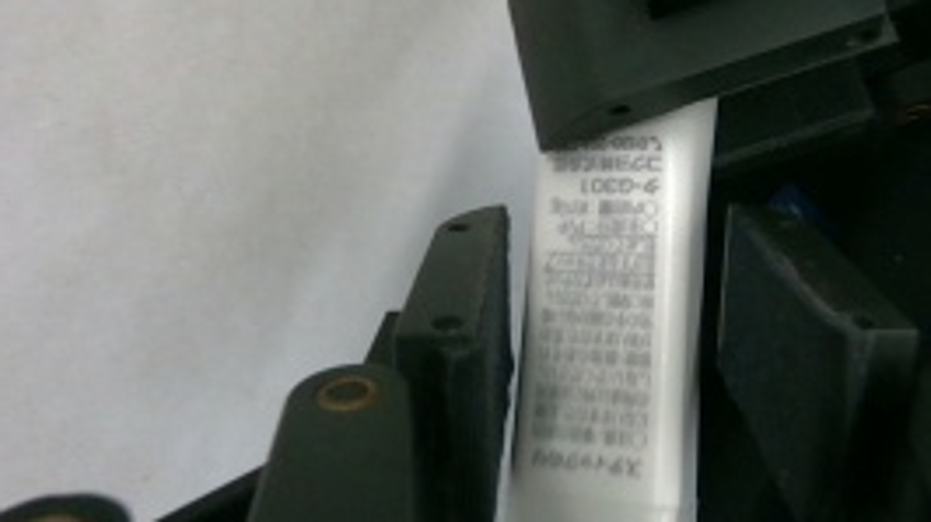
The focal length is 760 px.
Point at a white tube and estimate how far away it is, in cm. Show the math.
Pixel: (603, 373)
Endpoints: (523, 359), (694, 366)
Apparent size = sqrt((694 - 523)^2 + (366 - 359)^2) = 171 px
Physical size ≈ 2.0 cm
Distance = focal length * physical size / apparent size = 760 * 2.0 / 171 = 8.9 cm
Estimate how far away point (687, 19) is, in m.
0.073
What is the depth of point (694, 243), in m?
0.090
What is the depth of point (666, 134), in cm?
8.8
